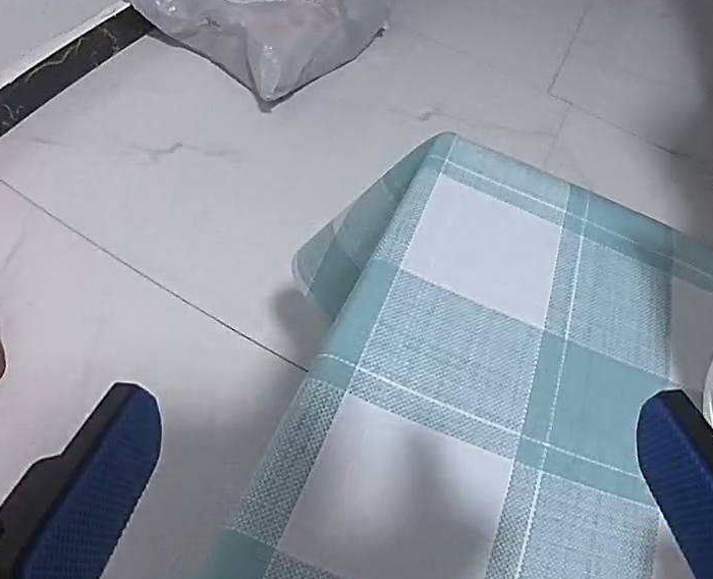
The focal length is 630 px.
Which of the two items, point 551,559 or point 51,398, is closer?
point 551,559

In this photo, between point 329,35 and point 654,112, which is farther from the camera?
point 654,112

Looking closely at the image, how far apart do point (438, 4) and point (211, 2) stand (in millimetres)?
579

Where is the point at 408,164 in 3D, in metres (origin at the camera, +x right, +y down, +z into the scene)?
(0.032, -0.076, 0.379)

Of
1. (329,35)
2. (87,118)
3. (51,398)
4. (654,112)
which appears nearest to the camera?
(51,398)

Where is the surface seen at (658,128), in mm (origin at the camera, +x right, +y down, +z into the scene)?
(632, -327, 1177)

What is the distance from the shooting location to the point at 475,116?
1081mm

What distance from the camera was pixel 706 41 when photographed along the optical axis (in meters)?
1.53

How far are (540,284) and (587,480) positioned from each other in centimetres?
10.3

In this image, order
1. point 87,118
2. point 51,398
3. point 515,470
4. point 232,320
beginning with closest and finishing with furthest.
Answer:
1. point 515,470
2. point 51,398
3. point 232,320
4. point 87,118

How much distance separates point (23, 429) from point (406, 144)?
2.339ft

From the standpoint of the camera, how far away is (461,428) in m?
0.25

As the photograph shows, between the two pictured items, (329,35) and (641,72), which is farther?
(641,72)

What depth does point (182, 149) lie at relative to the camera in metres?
0.92

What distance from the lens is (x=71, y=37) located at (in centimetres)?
91.3

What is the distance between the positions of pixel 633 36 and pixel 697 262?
1365 millimetres

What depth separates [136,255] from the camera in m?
0.79

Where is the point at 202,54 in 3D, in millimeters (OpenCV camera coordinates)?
(-281, -413, 1044)

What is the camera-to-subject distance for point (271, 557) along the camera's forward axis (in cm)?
20.5

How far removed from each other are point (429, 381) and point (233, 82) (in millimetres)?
896

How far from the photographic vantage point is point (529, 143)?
1063 millimetres

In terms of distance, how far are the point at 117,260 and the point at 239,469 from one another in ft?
1.05

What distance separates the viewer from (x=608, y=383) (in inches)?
10.83
